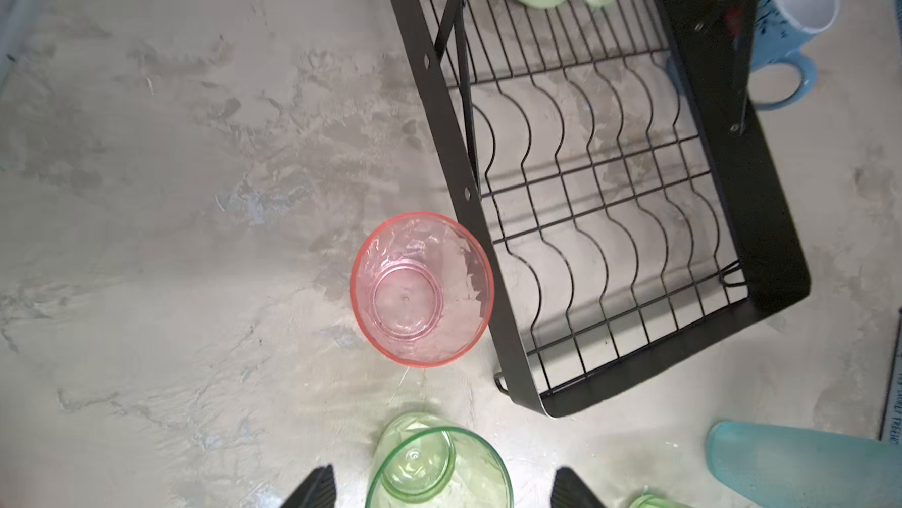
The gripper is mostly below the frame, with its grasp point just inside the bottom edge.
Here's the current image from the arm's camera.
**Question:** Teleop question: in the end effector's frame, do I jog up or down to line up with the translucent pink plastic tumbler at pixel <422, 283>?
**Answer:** down

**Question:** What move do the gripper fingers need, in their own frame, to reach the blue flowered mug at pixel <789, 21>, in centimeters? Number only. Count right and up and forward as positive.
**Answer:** (28.1, 14.9, 27.7)

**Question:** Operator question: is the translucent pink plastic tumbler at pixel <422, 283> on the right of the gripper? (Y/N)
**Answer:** N.

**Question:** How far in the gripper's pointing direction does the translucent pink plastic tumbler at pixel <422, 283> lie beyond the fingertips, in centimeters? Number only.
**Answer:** 19.6

